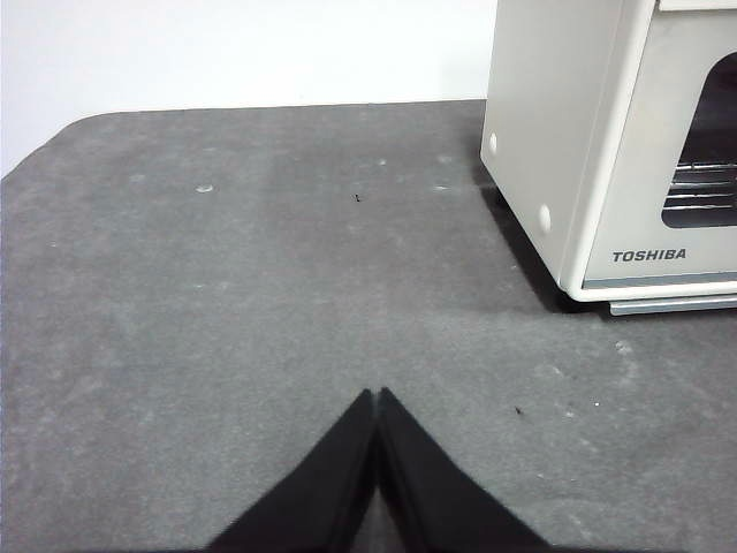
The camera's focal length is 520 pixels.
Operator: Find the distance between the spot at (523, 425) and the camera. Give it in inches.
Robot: Roughly 10.3 in from the viewpoint.
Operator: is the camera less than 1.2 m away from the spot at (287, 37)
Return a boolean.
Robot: true
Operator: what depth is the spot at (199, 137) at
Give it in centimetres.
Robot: 60.7 cm or so.
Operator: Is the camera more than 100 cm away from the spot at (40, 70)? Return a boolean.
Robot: false
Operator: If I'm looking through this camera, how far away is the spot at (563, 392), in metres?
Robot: It's 0.278 m away.
